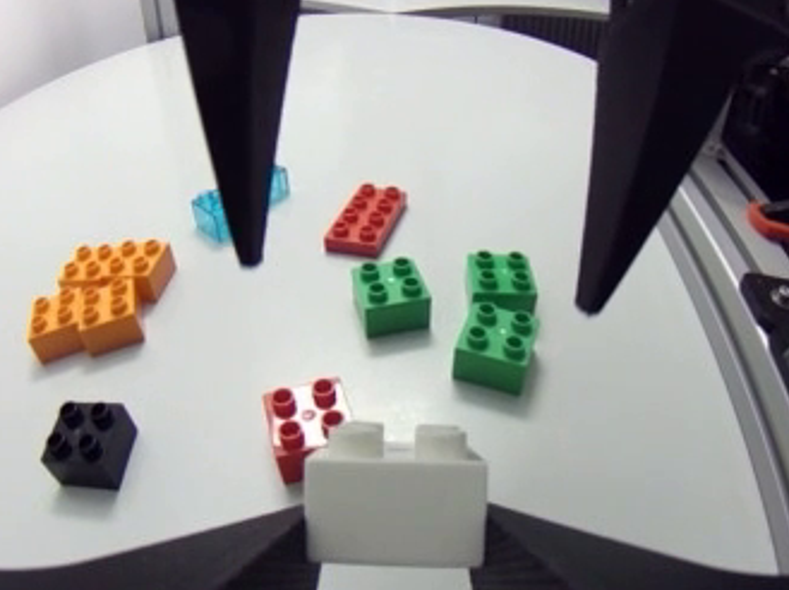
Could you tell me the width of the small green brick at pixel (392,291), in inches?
Just about 1.3 in.
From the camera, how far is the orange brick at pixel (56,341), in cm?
I'd estimate 24.3 cm.
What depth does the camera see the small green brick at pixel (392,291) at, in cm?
Around 25.0 cm.
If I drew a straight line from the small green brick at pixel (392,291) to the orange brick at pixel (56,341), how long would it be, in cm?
Approximately 17.4 cm.
